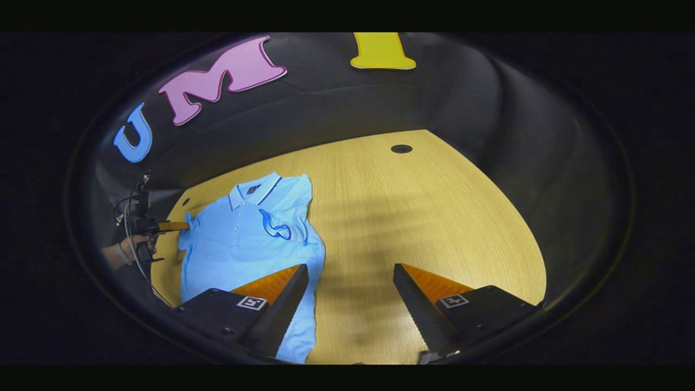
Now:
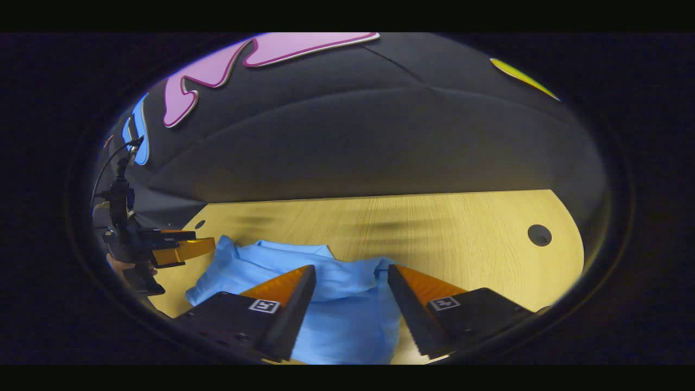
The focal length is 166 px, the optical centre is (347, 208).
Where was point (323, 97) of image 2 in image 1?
[272, 101]
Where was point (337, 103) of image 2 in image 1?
[278, 102]
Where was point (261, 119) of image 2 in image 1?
[244, 114]
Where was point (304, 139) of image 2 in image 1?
[265, 120]
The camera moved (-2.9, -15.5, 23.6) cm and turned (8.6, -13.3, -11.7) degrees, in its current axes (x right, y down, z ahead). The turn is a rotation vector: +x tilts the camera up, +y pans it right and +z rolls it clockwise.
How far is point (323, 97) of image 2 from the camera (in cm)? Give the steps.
In image 1: (272, 101)
Lens distortion: too large to triangulate
Estimated depth ≈ 14.7 cm
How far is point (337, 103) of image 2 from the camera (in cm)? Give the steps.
In image 1: (278, 102)
Lens distortion: too large to triangulate
Estimated depth ≈ 15.6 cm
